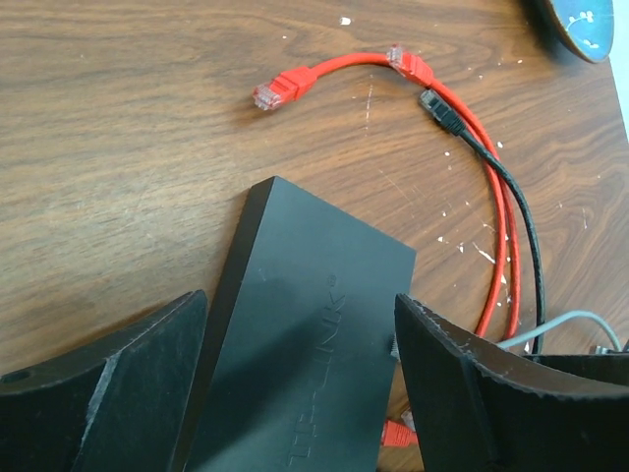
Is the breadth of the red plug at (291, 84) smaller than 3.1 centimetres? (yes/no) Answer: Yes
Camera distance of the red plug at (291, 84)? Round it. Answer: 19 centimetres
